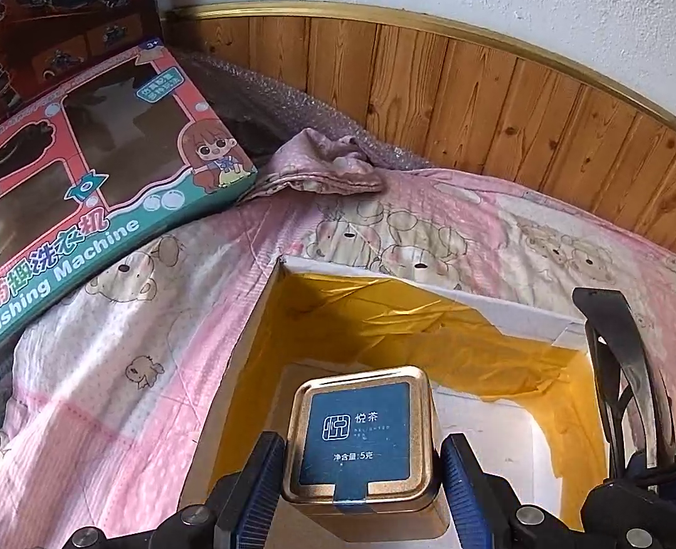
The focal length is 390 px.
[request] Between pixel <490, 178> and pixel <170, 472>, which is nearer the lens?
a) pixel <490, 178>
b) pixel <170, 472>
[reply] b
[request] I want to know how far pixel <567, 501> is from the camera.
a) 19.7 cm
b) 6.0 cm
c) 10.8 cm
[reply] a
[request] Compare pixel <518, 527> with pixel <98, 516>: which one is closer to the camera?
a) pixel <98, 516>
b) pixel <518, 527>
[reply] b
[request] Of pixel <306, 452> and pixel <379, 190>, which is a longer way from the camera?
a) pixel <379, 190>
b) pixel <306, 452>
[reply] a
[request] what's the real distance pixel <170, 472> to pixel <98, 516>
a) 7.4 cm
b) 13.3 cm
c) 4.1 cm
[reply] a
